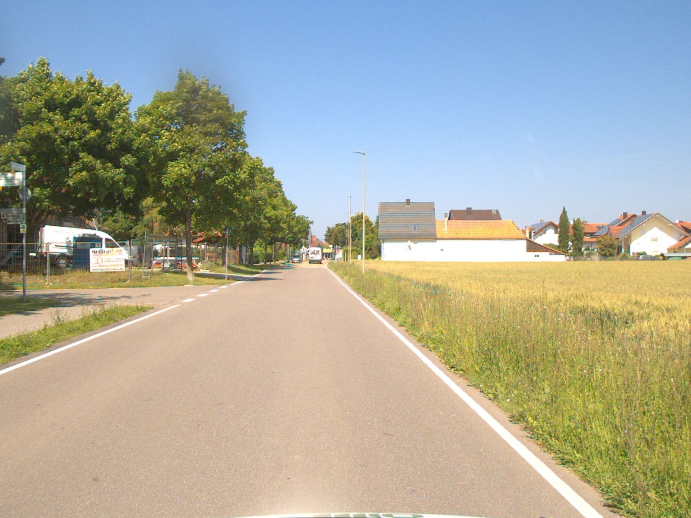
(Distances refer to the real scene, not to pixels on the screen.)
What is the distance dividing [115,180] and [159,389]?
86.3ft

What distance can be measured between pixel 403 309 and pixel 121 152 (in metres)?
20.7

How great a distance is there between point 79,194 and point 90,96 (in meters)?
4.44

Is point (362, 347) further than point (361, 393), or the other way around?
point (362, 347)

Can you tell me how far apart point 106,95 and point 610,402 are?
31981mm

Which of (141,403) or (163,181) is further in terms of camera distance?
(163,181)

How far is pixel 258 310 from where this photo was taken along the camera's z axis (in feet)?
62.3

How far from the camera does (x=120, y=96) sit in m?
33.5

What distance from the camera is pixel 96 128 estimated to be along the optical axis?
3240cm

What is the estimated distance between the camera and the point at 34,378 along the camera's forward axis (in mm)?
8285

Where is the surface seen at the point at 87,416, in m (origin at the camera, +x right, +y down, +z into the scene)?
(-2.41, 1.40, 6.46)

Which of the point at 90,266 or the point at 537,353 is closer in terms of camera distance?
the point at 537,353

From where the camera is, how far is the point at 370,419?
649 cm

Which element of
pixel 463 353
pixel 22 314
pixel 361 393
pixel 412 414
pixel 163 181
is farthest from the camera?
pixel 163 181

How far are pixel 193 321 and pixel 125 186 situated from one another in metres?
19.5

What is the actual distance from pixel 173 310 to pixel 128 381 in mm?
10053

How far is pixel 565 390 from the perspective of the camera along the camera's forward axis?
6085mm

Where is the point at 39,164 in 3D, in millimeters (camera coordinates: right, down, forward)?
(-14366, -4219, 32457)

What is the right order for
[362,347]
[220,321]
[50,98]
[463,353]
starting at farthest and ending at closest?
[50,98] → [220,321] → [362,347] → [463,353]

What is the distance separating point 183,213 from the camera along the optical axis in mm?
38449

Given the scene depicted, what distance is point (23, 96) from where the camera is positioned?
99.4 ft

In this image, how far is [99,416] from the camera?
6.44 m

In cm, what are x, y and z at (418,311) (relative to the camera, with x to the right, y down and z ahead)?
(147, 100, 1402)
